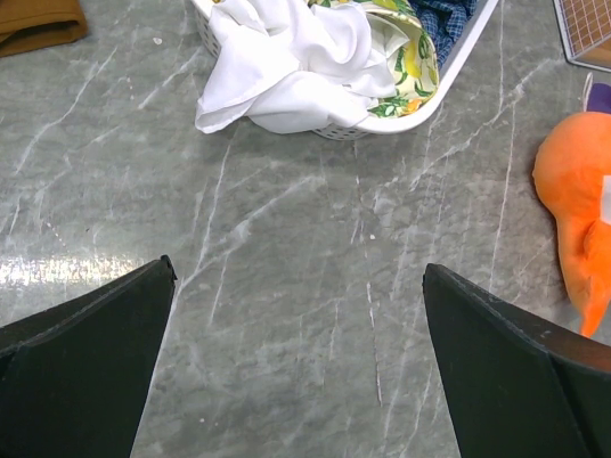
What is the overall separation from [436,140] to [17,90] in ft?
1.237

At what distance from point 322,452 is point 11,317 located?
0.821 feet

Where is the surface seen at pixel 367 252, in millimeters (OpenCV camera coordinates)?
(57, 21, 409)

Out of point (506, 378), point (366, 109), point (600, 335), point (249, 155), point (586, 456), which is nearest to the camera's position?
point (586, 456)

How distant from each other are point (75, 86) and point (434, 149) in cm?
33.6

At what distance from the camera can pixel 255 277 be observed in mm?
370

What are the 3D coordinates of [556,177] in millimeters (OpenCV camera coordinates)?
(257, -53, 447)

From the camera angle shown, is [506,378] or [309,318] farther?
[309,318]

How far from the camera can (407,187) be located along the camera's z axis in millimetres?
439

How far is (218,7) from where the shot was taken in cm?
30.3

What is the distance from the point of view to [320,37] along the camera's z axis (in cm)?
30.1

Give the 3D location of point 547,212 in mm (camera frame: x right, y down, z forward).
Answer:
(275, -19, 497)

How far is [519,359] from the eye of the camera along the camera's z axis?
7.9cm

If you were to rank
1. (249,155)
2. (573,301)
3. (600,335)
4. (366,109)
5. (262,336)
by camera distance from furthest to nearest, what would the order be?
(600,335) > (573,301) > (249,155) > (262,336) > (366,109)

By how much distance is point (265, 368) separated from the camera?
0.357 meters

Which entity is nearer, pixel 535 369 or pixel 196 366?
pixel 535 369

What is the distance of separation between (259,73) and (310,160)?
0.384ft

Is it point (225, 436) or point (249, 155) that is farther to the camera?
point (249, 155)

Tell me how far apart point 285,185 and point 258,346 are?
0.457ft

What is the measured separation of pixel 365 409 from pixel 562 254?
0.881 ft

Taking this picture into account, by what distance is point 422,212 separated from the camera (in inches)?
17.26

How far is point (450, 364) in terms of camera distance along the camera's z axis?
11.9 centimetres

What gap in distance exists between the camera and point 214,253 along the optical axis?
36.3 centimetres
